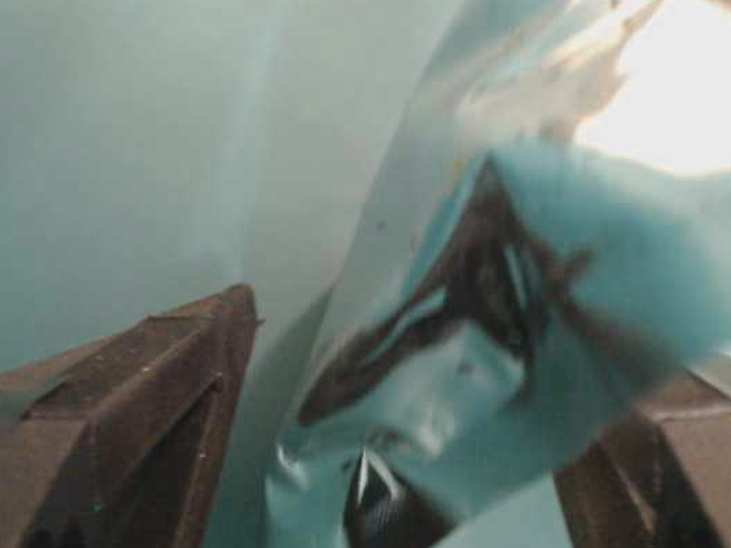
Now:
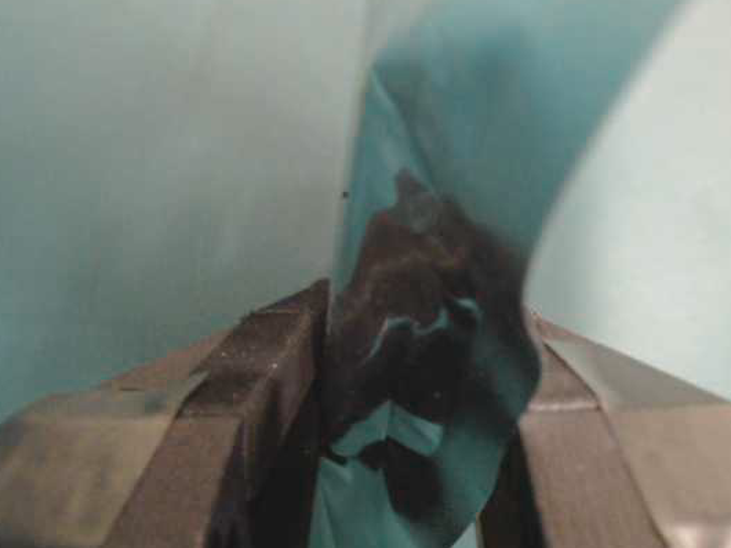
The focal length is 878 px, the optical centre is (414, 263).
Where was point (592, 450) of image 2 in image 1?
moved
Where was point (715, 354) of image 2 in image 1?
out of view
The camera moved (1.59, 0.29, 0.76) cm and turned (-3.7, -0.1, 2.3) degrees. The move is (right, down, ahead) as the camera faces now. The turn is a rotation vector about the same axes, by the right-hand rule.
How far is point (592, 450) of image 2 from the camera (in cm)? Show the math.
Same point in image 1: it moved, so can't triangulate
Estimated depth ≈ 7.9 cm
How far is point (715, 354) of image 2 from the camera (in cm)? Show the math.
Same point in image 1: out of view, so can't triangulate
Estimated depth ≈ 19.0 cm
